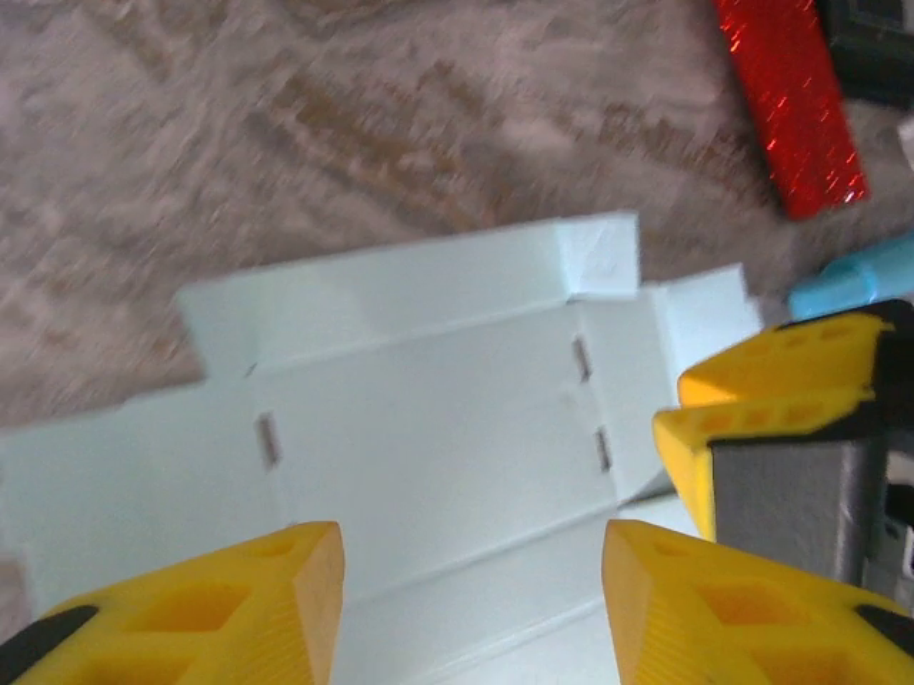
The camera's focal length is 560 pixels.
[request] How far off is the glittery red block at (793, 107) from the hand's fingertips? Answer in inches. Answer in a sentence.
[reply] The glittery red block at (793, 107) lies roughly 11.8 in from the fingertips.
